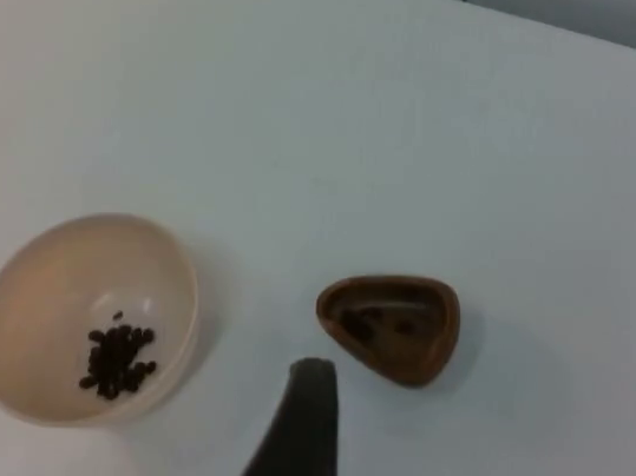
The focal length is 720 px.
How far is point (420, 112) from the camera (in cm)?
58.5
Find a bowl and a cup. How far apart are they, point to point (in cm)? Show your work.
Bowl: at (84, 317), depth ≈ 51.7 cm
Cup: at (389, 326), depth ≈ 47.2 cm
Difference in the image plane ≈ 21.3 cm
Depth difference = 51.7 - 47.2 = 4.5 cm
Distance = √(difference in the image plane² + depth difference²) = √(21.3² + 4.5²) = 21.8 cm
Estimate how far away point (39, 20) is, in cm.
72.1
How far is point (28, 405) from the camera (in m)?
0.44
